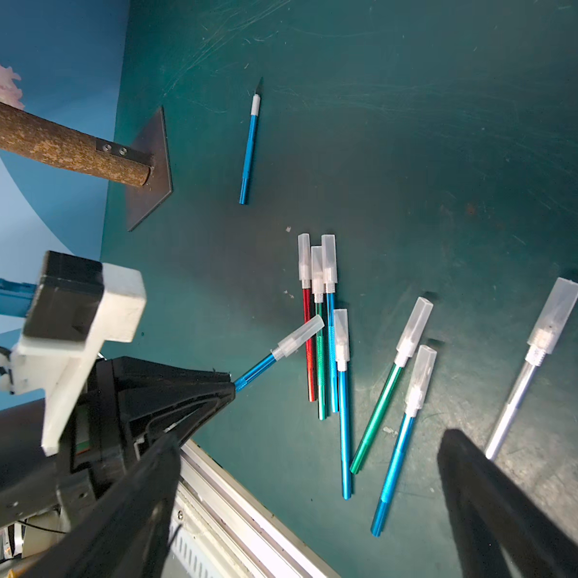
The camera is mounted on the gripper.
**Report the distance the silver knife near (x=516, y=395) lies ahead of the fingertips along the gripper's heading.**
8.5 centimeters

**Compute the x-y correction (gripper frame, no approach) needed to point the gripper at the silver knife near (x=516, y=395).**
right 13.0 centimeters and down 6.4 centimeters

